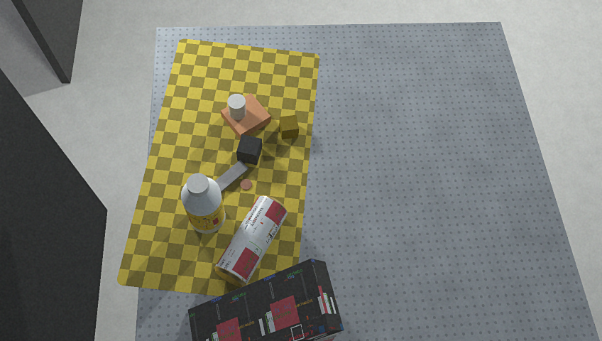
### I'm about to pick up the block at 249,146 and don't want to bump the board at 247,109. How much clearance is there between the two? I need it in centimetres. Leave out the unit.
0.8

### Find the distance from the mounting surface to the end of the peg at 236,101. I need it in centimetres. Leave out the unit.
3.4

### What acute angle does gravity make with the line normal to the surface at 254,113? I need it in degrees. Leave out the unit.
0

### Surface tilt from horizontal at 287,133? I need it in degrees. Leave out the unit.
89

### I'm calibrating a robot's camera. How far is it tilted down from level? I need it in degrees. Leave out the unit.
64

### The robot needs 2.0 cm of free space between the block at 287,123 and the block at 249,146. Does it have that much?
Yes.

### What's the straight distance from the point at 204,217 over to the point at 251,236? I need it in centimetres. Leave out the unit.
7.4

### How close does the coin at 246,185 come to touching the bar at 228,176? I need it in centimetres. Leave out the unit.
0.7

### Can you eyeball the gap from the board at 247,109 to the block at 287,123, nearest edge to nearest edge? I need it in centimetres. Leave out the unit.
1.6

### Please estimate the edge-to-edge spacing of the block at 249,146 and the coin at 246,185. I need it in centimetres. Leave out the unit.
2.9

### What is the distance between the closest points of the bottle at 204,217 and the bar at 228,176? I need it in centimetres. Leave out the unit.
0.4

